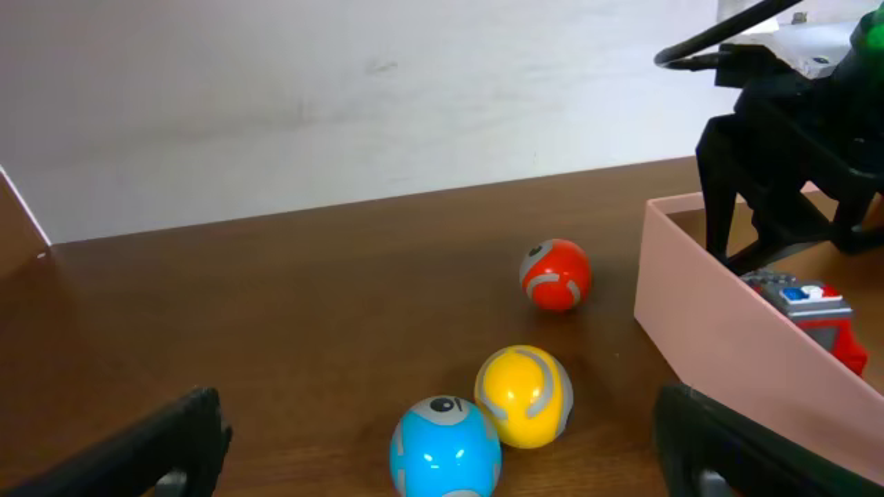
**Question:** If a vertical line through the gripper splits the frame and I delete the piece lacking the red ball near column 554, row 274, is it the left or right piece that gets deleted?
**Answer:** Left

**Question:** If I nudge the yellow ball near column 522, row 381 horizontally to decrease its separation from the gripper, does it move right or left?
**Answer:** Left

